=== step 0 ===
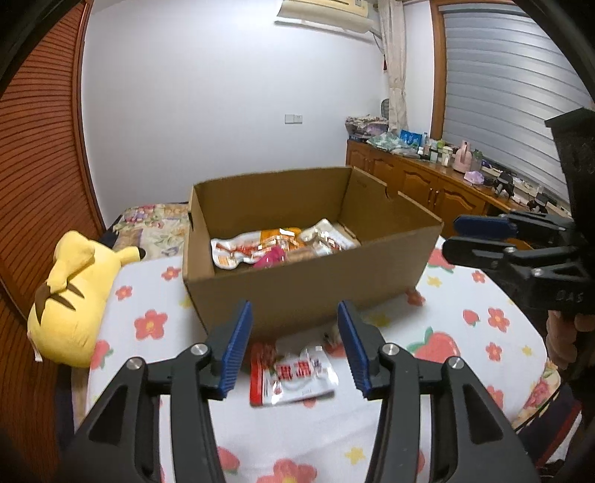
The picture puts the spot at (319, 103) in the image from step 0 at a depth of 183.8 centimetres.
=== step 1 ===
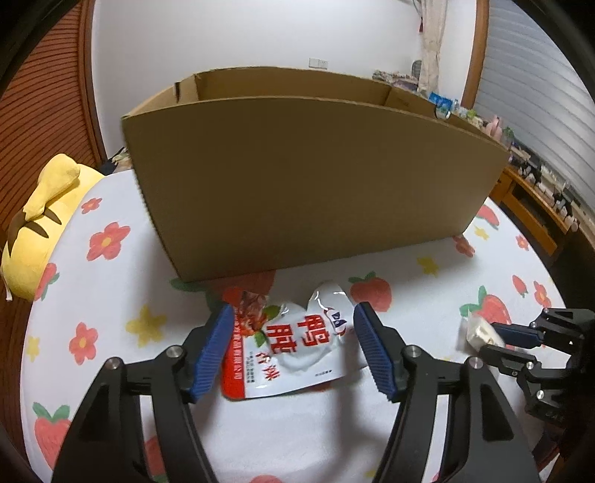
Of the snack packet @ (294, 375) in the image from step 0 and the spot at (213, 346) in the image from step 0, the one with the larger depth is the snack packet @ (294, 375) in the image from step 0.
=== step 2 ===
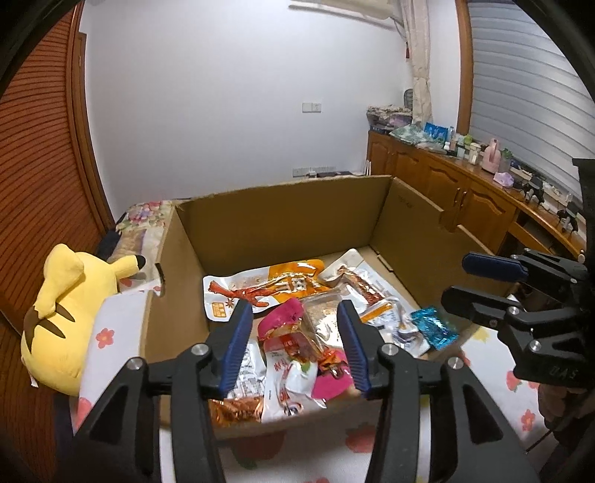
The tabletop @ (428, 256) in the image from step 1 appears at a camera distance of 19.6 centimetres.
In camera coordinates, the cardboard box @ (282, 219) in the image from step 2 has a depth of 29.7 centimetres.
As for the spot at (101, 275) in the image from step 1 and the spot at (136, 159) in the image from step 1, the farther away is the spot at (101, 275) in the image from step 1.
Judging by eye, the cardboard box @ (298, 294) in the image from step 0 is 21.4 centimetres from the camera.
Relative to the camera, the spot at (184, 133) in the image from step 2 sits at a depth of 151.8 centimetres.
